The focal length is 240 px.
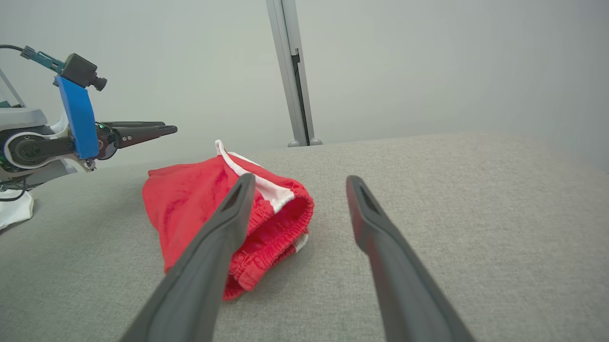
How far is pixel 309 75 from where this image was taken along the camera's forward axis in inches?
24.74

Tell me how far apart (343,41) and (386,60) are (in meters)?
0.12

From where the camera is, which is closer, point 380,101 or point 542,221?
point 542,221

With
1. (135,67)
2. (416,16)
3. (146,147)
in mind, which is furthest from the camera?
(146,147)

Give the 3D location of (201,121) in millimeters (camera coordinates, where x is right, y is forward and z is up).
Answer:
(-325, 740, 148)

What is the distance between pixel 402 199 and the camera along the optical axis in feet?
0.84

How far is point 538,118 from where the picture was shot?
0.59 metres

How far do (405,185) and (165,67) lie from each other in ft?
2.37

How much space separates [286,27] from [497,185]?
56.2 cm

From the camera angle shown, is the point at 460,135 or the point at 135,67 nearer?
the point at 460,135

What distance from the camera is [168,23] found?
0.60 metres

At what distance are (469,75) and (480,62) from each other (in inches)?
1.40

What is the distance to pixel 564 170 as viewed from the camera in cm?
26.2

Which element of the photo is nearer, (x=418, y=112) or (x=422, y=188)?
(x=422, y=188)

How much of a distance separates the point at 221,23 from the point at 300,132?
0.35m

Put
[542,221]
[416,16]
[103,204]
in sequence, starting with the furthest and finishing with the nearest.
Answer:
[416,16] > [103,204] > [542,221]

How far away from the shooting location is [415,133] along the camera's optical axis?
66.6 centimetres

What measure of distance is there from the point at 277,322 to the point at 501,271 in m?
0.18

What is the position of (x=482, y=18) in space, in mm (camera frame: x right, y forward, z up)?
(403, 505, 338)

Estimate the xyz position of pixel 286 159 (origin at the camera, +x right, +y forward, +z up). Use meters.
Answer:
(-0.028, 0.383, 0.014)

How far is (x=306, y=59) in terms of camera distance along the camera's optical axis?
608 millimetres

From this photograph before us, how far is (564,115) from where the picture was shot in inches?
22.58

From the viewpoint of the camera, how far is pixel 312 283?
0.19 metres
